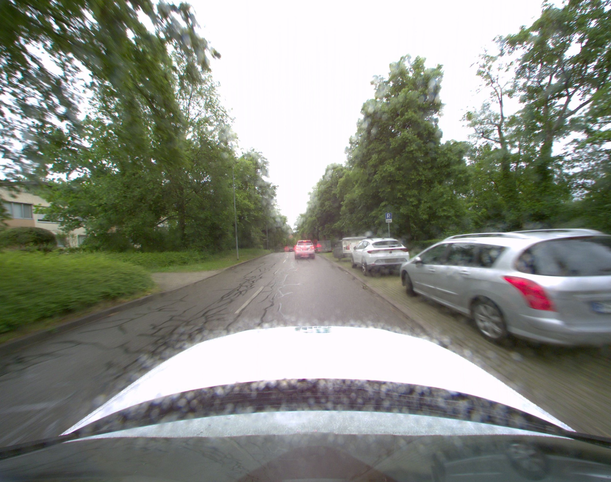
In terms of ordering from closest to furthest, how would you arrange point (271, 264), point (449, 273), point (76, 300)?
point (449, 273), point (76, 300), point (271, 264)

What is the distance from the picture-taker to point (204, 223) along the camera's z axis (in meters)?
17.8

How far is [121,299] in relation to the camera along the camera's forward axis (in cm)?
673

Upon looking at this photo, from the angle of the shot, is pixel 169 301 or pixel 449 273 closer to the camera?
pixel 449 273

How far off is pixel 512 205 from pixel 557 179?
15.6 ft

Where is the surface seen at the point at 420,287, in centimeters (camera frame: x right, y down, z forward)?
(256, 110, 531)

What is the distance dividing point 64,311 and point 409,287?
8215 mm

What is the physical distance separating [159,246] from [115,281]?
46.1 ft

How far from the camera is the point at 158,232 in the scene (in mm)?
15757

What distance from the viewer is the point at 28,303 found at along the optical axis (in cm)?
458

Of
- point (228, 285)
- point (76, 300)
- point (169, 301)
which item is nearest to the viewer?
point (76, 300)

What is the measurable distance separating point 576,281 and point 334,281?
635cm

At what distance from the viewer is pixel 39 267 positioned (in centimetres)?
699

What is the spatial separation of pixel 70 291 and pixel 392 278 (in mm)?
9173

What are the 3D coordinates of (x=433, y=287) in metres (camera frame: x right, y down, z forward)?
(2.50, 0.94, 4.60)

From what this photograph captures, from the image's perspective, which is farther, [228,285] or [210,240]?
[210,240]

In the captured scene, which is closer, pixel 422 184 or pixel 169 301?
pixel 169 301

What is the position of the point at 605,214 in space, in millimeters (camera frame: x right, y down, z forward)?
(15227, -1256, 11786)

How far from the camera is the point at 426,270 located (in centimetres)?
493

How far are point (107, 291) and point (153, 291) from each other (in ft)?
5.76

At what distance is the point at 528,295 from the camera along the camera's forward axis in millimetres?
2760

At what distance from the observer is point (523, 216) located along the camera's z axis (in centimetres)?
1886

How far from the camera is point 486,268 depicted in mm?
3331
